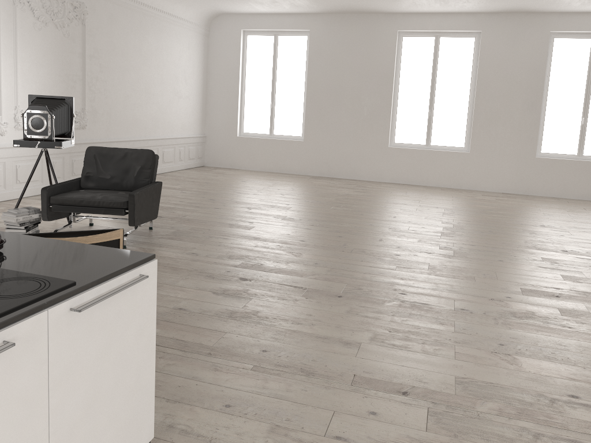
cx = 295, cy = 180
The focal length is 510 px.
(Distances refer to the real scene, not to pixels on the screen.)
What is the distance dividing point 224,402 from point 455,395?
4.06ft

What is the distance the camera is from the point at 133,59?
9.95m

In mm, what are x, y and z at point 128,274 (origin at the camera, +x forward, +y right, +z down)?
(1841, -603, 340)

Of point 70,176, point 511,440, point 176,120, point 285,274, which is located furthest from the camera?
point 176,120

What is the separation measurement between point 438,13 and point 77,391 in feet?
36.6

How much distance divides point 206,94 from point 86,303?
1178 cm

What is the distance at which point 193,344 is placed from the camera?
3192 mm

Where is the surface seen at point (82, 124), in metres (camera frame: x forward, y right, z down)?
(8.68, -3.62, -0.95)

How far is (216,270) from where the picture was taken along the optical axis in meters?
4.68

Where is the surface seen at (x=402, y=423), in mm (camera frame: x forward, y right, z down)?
(2483, 521, 1183)

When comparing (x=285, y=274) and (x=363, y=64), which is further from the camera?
(x=363, y=64)

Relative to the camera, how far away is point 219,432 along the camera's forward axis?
2.33 m

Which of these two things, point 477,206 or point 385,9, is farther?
point 385,9

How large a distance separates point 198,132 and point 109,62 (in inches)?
148

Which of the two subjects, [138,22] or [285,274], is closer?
[285,274]

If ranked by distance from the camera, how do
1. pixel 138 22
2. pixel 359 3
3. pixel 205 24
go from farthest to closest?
pixel 205 24, pixel 359 3, pixel 138 22

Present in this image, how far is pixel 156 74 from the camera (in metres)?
10.7

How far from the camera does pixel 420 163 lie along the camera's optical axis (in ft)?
38.2

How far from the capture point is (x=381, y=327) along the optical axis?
3614mm

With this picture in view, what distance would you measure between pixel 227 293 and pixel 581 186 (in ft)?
30.7

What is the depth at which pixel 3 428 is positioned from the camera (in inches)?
53.4

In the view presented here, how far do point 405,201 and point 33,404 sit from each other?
8.25m

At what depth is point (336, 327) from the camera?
3.57 m
